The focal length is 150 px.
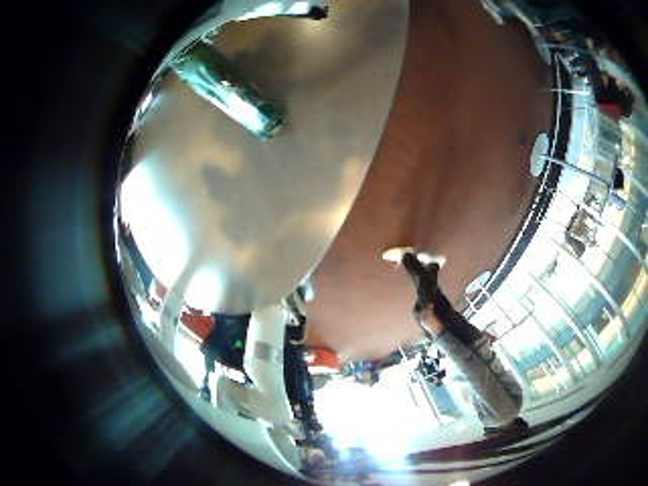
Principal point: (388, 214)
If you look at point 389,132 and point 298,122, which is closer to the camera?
point 298,122

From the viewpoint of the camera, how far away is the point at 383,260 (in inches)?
51.31

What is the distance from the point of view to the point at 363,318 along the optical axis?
174.5 cm

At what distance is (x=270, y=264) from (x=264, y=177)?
114mm

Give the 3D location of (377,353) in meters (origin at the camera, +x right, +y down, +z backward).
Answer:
(-0.284, 3.419, -2.875)

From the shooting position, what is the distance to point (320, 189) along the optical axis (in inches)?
5.43

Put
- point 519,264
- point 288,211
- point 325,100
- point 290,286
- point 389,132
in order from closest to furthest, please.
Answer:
point 325,100
point 288,211
point 290,286
point 389,132
point 519,264

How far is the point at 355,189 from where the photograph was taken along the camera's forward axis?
0.147 metres

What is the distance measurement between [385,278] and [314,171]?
148.0cm

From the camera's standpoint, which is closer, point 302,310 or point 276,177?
point 276,177

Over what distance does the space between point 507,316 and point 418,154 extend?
324.0cm

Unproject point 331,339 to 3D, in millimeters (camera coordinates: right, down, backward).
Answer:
(-894, 1925, -1817)

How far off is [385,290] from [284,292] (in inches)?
60.76

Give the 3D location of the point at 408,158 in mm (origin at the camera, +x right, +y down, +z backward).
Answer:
(120, -351, -929)

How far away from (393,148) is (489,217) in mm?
1337

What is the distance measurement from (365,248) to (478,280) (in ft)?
7.303

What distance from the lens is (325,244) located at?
0.168 metres

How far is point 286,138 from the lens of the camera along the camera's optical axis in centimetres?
10.7

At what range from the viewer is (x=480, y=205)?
136.7 cm

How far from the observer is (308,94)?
0.311ft

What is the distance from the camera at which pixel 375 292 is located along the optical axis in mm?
1516

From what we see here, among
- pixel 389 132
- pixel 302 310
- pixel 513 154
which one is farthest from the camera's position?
pixel 513 154
